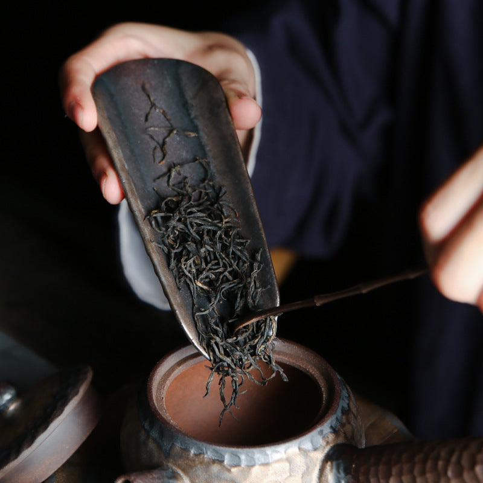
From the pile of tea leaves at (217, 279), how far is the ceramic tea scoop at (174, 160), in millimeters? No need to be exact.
~64 mm.
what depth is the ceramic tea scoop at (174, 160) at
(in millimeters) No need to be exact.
~427 mm.
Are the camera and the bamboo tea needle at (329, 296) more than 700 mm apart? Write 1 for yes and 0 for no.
0
